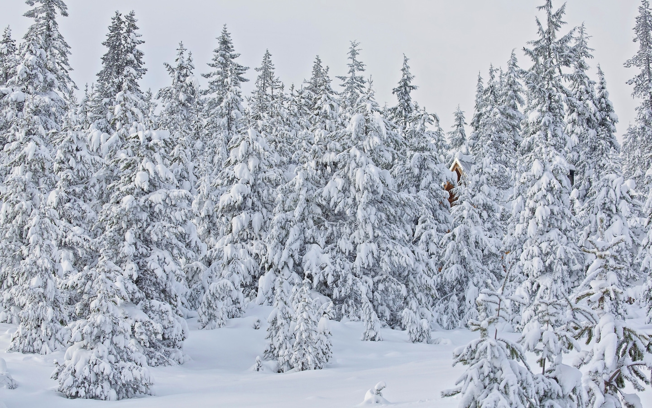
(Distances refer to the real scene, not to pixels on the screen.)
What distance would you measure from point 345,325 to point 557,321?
53.7 feet

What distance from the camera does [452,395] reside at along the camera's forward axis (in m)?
4.67

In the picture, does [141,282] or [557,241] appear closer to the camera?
[141,282]

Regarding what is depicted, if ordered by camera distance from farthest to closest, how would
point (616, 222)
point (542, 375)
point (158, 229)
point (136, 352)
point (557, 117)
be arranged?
point (557, 117) → point (616, 222) → point (158, 229) → point (136, 352) → point (542, 375)

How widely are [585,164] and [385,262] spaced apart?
68.8 feet

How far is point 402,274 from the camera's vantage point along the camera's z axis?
2272cm

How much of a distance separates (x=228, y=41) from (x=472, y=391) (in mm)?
33422

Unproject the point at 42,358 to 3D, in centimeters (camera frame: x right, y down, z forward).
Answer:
(-892, 487, 1470)

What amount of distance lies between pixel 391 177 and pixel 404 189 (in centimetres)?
286

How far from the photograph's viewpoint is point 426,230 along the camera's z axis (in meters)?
27.4

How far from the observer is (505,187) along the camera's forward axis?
43.5m

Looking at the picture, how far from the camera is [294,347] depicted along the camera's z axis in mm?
14625

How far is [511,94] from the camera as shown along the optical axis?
152ft

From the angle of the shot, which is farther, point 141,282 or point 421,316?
point 421,316

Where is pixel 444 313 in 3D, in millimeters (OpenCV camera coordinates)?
(6825, 6329, 26891)

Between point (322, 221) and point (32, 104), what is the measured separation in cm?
1450

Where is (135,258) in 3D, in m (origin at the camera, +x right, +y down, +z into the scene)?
(-6.42, 1.84, 15.70)

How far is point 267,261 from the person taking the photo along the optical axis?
2194 centimetres

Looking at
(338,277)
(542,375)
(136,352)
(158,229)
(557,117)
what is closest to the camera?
(542,375)

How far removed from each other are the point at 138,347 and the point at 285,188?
1064 centimetres

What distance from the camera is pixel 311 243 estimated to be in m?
22.8

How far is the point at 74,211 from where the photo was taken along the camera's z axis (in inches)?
787

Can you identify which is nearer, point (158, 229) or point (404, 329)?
point (158, 229)
